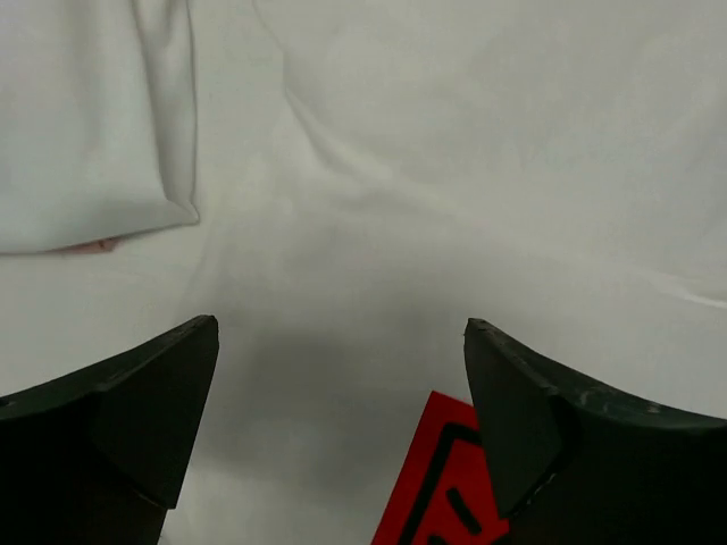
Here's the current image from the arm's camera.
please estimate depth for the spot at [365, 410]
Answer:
23.2 centimeters
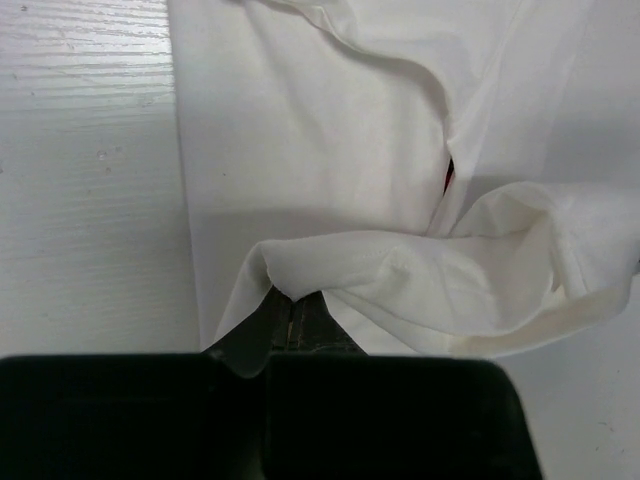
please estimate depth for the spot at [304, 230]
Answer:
22.9 centimeters
